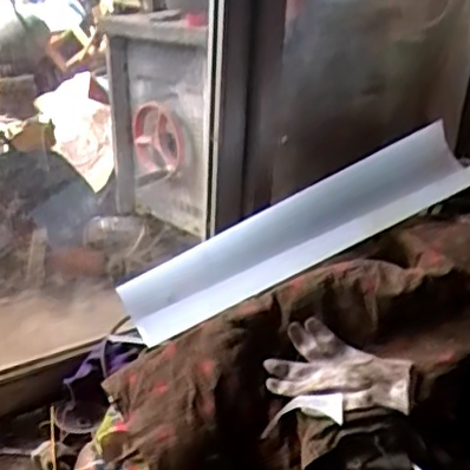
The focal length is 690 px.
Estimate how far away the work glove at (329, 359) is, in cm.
96.4
